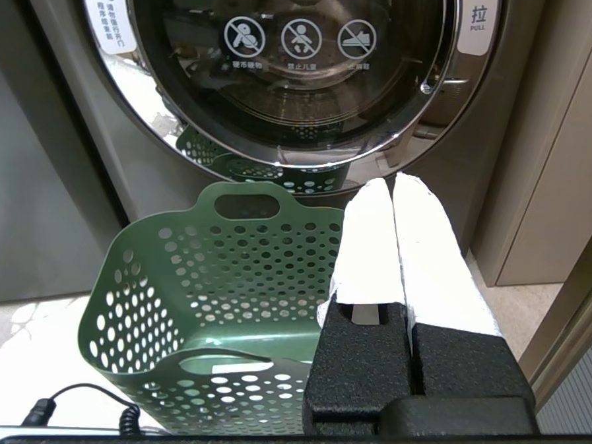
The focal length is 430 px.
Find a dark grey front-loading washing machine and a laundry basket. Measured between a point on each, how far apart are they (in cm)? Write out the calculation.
Dark grey front-loading washing machine: at (315, 80), depth ≈ 60.8 cm
Laundry basket: at (200, 329), depth ≈ 82.9 cm
Difference across the image ≈ 48.5 cm
Depth difference = 82.9 - 60.8 = 22.1 cm
Total distance = √(difference across the image² + depth difference²) = √(48.5² + 22.1²) = 53.3 cm
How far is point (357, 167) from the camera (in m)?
0.69
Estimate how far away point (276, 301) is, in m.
0.82
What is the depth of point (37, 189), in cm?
71.0
